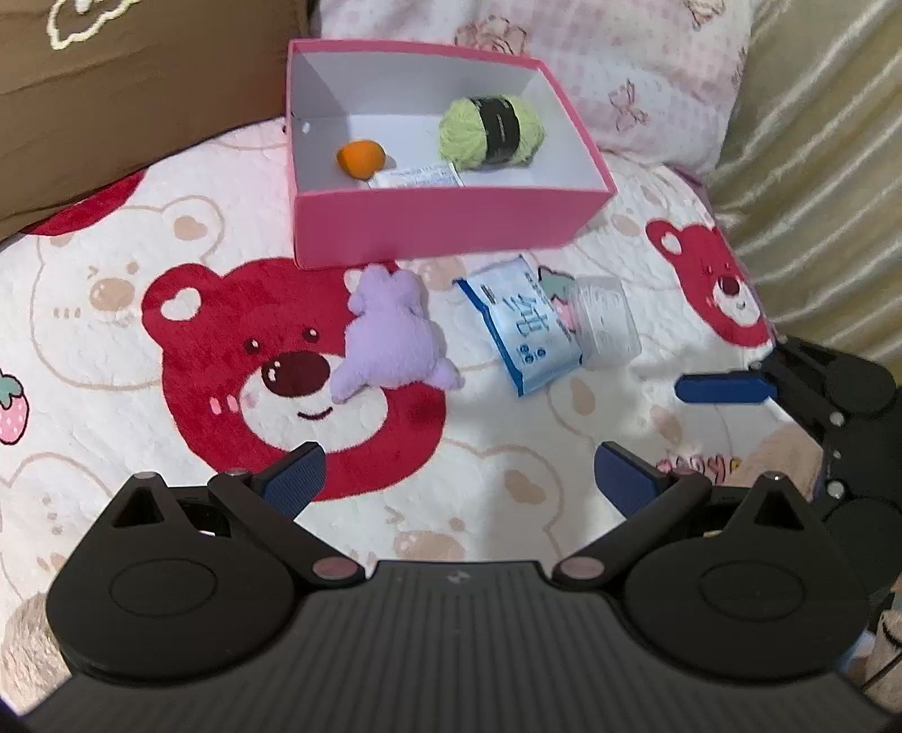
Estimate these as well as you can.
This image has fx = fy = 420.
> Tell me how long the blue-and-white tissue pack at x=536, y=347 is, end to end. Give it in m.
0.120 metres
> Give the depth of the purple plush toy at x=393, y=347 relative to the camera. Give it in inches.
12.4 inches
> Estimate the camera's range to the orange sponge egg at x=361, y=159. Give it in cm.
36.6 centimetres
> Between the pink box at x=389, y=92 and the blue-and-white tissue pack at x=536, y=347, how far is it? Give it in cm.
32.1 centimetres
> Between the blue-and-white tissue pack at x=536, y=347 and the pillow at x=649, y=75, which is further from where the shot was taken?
the pillow
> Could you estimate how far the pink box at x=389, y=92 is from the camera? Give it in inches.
15.4 inches
